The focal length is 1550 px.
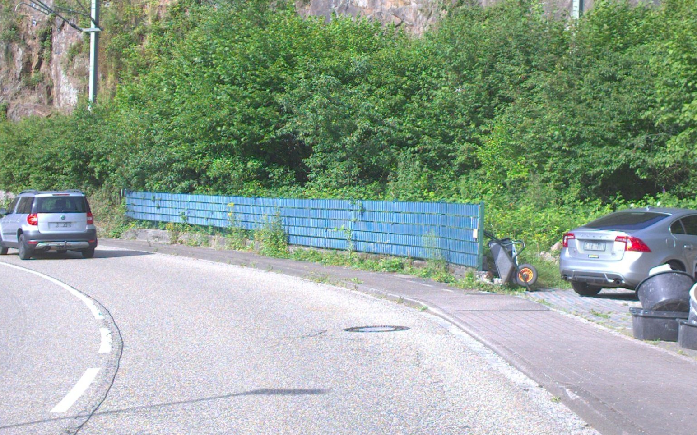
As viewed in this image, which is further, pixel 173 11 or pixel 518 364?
pixel 173 11

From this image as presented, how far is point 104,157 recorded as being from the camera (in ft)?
165

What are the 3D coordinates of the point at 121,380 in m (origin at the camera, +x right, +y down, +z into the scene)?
(-2.00, 1.42, 13.60)

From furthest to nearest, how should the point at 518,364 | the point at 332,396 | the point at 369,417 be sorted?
the point at 518,364, the point at 332,396, the point at 369,417

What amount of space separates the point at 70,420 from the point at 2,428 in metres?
0.49

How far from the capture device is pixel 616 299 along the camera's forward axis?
78.3 feet

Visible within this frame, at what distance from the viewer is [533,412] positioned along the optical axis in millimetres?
11335

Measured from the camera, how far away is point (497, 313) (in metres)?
20.1

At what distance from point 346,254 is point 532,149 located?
6.07 m

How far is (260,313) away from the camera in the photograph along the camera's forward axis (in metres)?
21.0

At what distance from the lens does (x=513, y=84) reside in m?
37.4

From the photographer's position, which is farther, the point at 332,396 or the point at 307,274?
the point at 307,274

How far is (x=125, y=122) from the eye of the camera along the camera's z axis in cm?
4802

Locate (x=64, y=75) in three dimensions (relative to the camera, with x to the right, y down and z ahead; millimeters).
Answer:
(-12355, -6177, 67298)

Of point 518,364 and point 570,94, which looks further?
point 570,94

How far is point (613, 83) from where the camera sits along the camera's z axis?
33726 mm

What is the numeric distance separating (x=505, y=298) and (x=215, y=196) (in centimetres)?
1993

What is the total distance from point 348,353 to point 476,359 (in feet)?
4.53

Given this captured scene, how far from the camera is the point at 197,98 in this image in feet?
139

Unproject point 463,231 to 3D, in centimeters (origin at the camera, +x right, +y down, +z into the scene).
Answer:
(196, 24, 2636)

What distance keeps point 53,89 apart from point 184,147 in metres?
25.6

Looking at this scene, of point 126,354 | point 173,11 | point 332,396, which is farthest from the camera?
point 173,11

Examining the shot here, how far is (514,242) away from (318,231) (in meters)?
8.90
